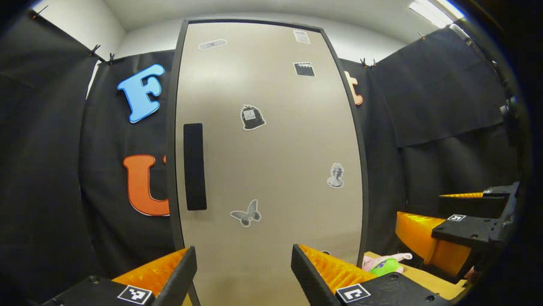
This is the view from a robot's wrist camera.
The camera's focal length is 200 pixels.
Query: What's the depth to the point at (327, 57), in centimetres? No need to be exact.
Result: 40
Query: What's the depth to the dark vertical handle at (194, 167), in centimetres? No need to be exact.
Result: 27
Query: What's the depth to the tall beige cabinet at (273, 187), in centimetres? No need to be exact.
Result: 31
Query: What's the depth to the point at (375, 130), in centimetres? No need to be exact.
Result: 92
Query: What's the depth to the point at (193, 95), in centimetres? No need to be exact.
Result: 31
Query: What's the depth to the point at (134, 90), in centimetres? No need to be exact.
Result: 74
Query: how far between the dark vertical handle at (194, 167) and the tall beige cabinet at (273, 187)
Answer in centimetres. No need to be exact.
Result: 13
